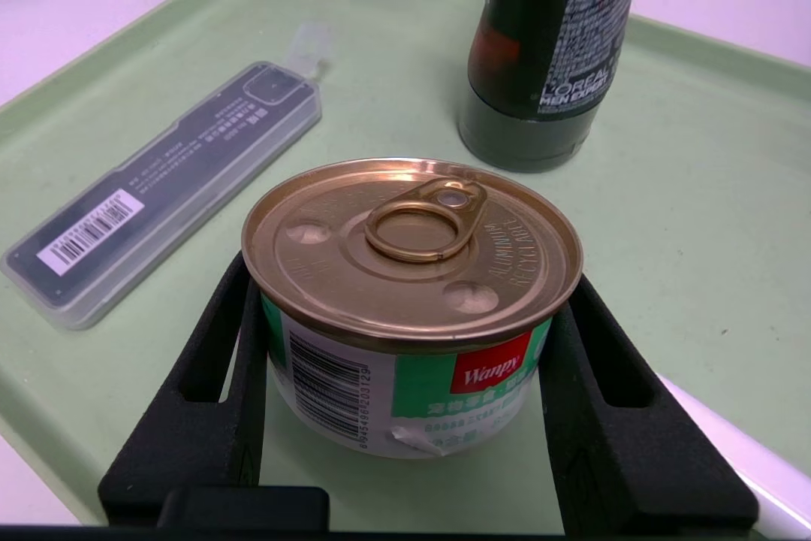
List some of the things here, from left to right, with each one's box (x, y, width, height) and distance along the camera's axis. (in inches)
1. plastic case: [0, 62, 321, 267], 5.9 in
2. black bottle: [459, 0, 171, 172], 5.5 in

